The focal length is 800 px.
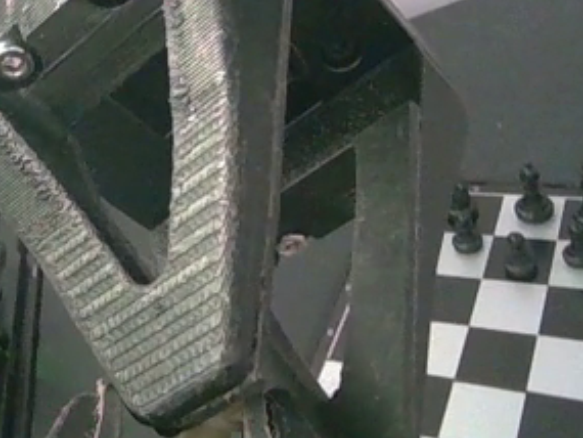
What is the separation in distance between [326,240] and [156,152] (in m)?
0.353

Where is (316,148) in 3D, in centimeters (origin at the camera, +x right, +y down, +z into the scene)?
(0.4, -1.3, 15.2)

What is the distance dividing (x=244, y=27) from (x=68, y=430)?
0.052 meters

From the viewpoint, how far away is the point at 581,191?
0.464 metres

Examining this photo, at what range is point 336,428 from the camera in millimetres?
116

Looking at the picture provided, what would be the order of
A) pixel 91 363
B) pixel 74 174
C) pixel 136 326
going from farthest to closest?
pixel 91 363 > pixel 74 174 > pixel 136 326

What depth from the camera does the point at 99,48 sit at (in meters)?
0.119

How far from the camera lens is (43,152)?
11.3cm

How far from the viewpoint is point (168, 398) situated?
0.087 meters

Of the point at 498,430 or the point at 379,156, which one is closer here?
the point at 379,156

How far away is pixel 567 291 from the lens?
0.420 m

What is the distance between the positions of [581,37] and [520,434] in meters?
0.331

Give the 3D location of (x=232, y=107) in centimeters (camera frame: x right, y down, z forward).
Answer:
(-0.7, -1.3, 9.5)

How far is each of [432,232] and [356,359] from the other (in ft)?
0.081

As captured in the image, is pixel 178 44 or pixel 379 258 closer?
pixel 178 44

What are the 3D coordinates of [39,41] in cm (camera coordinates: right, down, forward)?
(-3.9, -2.7, 11.8)

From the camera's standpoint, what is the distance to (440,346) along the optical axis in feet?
1.360

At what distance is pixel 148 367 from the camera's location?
9.0cm

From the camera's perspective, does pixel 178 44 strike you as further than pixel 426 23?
No

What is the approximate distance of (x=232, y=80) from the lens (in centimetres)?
9.6

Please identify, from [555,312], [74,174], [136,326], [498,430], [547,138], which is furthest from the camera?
[547,138]

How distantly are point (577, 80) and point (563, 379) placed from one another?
24.9 cm
